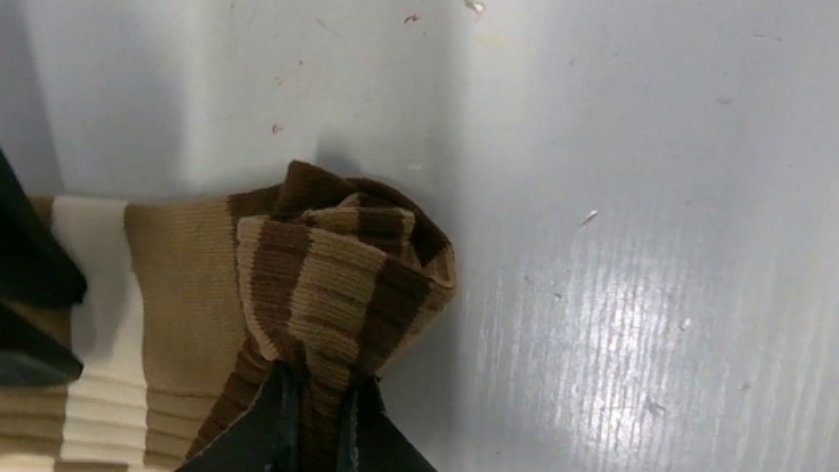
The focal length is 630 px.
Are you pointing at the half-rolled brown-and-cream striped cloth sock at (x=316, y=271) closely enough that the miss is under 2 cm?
No.
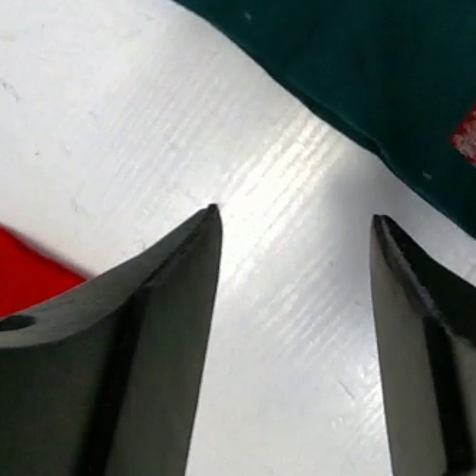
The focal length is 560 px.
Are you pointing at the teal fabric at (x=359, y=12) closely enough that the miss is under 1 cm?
No.
